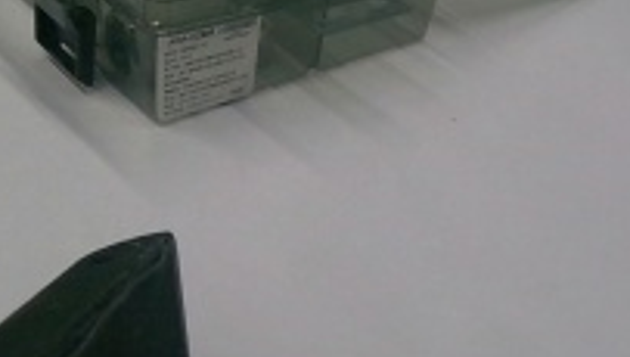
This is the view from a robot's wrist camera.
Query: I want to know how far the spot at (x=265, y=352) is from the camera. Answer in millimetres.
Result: 157 mm or so.
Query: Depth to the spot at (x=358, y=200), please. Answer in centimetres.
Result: 20 cm or so.
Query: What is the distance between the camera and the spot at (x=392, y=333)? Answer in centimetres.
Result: 17 cm, roughly.
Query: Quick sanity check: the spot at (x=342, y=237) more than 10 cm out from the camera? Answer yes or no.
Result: Yes
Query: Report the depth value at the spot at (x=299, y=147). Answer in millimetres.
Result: Maybe 218 mm.
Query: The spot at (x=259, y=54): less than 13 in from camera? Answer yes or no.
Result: Yes
